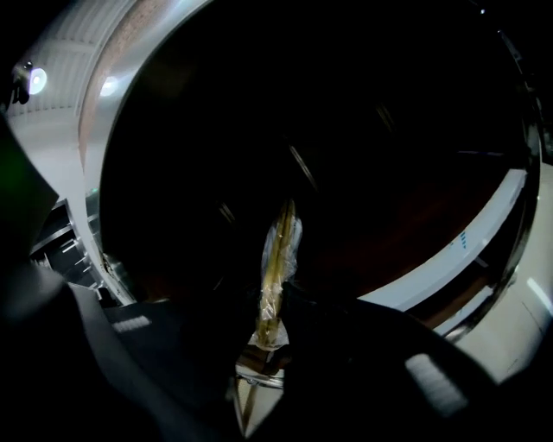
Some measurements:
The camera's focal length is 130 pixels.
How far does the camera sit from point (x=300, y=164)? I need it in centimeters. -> 41.6 cm or so.
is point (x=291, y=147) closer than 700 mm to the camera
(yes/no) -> Yes.
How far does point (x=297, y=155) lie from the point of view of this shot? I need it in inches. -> Point (x=297, y=155) sits about 16.0 in away.
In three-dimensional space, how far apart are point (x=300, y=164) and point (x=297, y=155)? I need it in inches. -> Close to 1.2 in.
